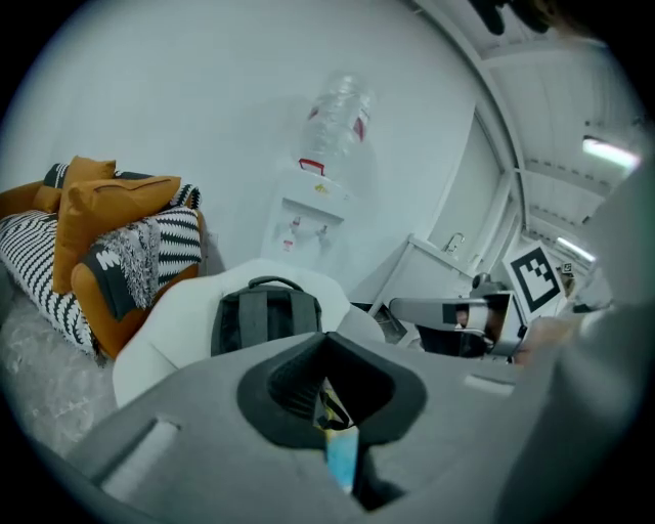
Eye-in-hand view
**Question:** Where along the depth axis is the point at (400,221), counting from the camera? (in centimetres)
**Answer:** 107.7 cm

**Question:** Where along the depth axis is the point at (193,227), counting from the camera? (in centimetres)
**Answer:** 54.2 cm

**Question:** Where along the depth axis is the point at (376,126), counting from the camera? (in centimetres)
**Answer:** 72.3 cm

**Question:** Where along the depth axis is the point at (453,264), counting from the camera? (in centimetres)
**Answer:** 81.6 cm

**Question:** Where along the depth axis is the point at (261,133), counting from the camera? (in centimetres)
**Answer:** 59.5 cm

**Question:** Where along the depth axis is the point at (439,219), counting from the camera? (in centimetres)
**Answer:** 134.9 cm

